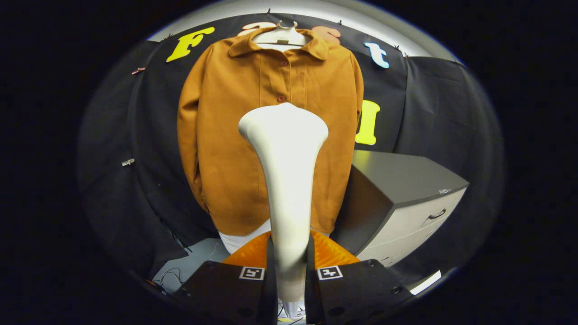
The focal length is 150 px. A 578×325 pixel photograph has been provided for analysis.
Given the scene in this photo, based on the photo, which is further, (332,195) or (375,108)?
(375,108)

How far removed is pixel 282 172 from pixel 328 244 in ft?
0.253

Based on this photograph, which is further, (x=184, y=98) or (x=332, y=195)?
(x=332, y=195)

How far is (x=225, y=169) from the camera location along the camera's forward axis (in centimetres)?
29.2

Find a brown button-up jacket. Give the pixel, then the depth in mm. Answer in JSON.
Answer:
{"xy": [226, 135], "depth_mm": 271}

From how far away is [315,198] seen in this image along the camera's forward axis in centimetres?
35.6

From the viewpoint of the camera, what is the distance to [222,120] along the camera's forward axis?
10.20 inches

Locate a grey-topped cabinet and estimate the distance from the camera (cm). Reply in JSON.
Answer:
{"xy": [406, 198], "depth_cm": 19.5}

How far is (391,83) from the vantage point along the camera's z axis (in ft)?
2.182

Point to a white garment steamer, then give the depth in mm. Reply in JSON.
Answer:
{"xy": [286, 180], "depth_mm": 107}

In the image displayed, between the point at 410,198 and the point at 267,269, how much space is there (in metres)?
0.255

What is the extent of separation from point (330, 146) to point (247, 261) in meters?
0.301

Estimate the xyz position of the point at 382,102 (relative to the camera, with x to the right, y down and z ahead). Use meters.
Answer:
(0.575, -0.483, 0.726)

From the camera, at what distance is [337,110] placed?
297 mm

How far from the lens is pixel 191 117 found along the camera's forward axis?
239 millimetres

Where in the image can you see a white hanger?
[280, 36]

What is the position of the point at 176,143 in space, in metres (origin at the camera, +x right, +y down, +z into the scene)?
(-0.590, -0.148, 0.576)

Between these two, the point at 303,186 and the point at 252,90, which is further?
the point at 252,90

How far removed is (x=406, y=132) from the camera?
81.1 cm

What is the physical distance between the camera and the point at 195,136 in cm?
26.1

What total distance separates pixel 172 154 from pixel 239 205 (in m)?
0.608
